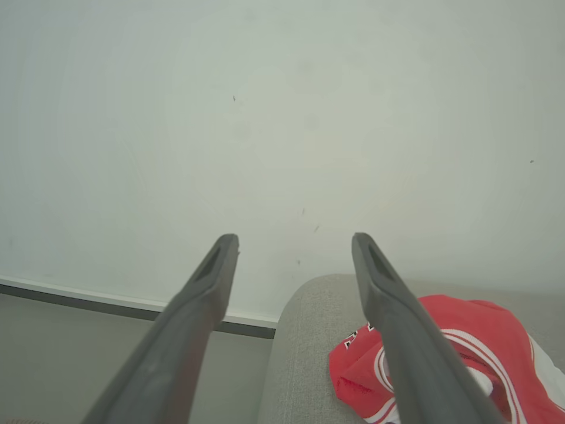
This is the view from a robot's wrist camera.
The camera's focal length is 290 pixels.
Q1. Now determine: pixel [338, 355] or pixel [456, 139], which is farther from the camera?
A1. pixel [456, 139]

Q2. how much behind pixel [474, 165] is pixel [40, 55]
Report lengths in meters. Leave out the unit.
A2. 0.08

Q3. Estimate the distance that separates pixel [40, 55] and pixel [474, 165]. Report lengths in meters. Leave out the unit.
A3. 0.85

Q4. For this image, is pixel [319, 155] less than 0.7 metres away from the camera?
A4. yep

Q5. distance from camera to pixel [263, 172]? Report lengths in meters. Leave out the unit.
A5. 0.59

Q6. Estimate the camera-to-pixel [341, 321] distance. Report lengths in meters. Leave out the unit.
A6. 0.38

